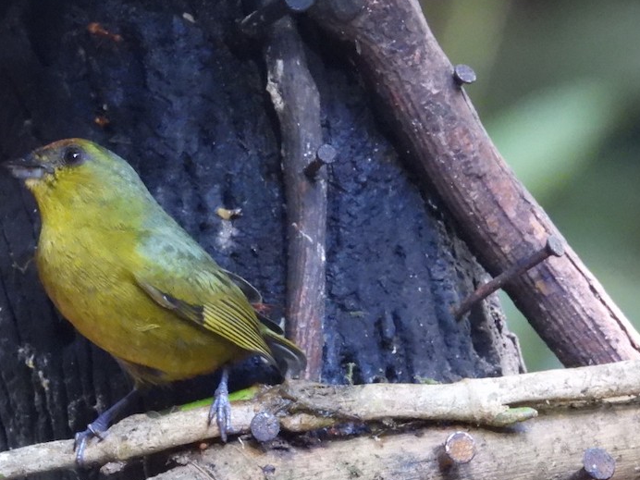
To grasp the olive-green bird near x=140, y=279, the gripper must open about 0.043 metres.
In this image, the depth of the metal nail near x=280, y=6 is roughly 0.485 metres.
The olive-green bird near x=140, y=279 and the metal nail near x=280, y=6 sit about 0.094 metres from each other.
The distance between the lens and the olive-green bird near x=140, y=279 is 0.513 metres.
